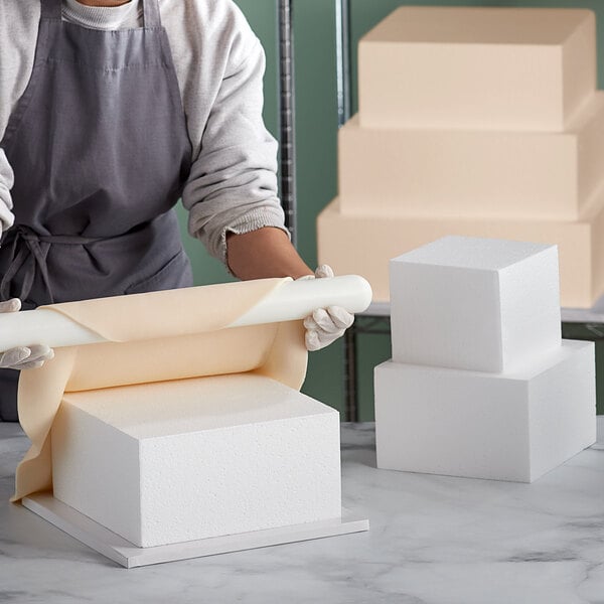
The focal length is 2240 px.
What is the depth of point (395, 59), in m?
3.483
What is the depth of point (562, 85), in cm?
341.9
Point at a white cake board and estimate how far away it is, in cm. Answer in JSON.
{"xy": [185, 548], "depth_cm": 213.9}
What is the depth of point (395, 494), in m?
2.317
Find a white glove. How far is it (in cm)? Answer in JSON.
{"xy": [325, 319], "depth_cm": 230.6}
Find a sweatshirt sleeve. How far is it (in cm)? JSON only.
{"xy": [235, 162], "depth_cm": 278.9}
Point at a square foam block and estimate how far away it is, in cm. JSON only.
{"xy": [196, 457], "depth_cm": 213.4}
